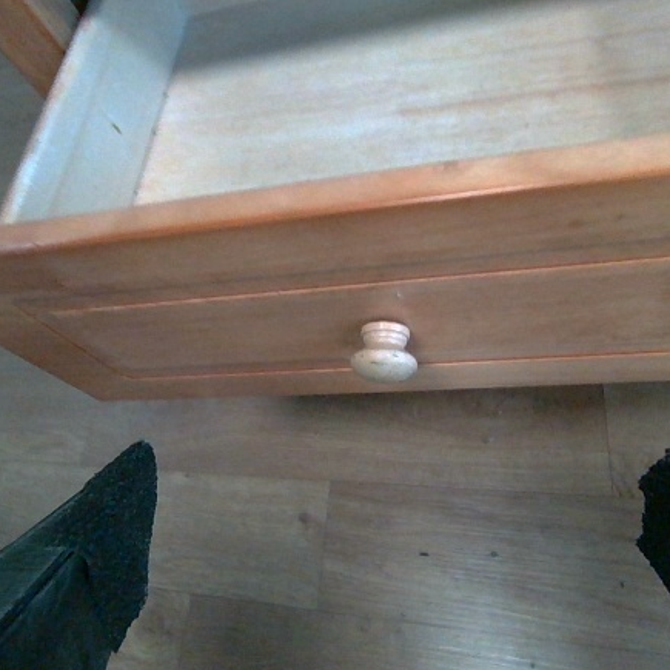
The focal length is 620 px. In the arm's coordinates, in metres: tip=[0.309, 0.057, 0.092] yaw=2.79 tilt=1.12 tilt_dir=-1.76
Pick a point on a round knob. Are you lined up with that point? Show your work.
Round knob: pixel (381, 361)
Where the gripper would land if it went straight down: (532, 659)
Offset right in the picture ≈ -0.023 m
Offset up in the picture ≈ 0.071 m
Picture right, in the arm's axes = (cos(yaw), sin(yaw)) = (cos(2.79), sin(2.79)) = (-0.939, 0.344)
Picture up, in the arm's axes = (-sin(yaw), cos(yaw)) = (-0.344, -0.939)
Move = offset right * picture right + offset up * picture up = -0.023 * (-0.939, 0.344) + 0.071 * (-0.344, -0.939) = (-0.003, -0.075) m
New position = tip + move = (0.309, 0.057) + (-0.003, -0.075) = (0.306, -0.018) m
Distance to move = sqrt((-0.003)^2 + (-0.075)^2) = 0.075 m
Lined up (within 0.02 m)? 0.075 >= 0.02, so no
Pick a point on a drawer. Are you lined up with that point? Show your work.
Drawer: pixel (552, 160)
Where the gripper would land if it went straight down: (532, 659)
Offset right in the picture ≈ 0.039 m
Offset up in the picture ≈ 0.087 m
Picture right, in the arm's axes = (cos(yaw), sin(yaw)) = (cos(2.79), sin(2.79)) = (-0.939, 0.344)
Picture up, in the arm's axes = (-sin(yaw), cos(yaw)) = (-0.344, -0.939)
Move = offset right * picture right + offset up * picture up = 0.039 * (-0.939, 0.344) + 0.087 * (-0.344, -0.939) = (-0.067, -0.068) m
New position = tip + move = (0.309, 0.057) + (-0.067, -0.068) = (0.242, -0.011) m
Distance to move = sqrt((-0.067)^2 + (-0.068)^2) = 0.095 m
Lined up (within 0.02 m)? 0.095 >= 0.02, so no
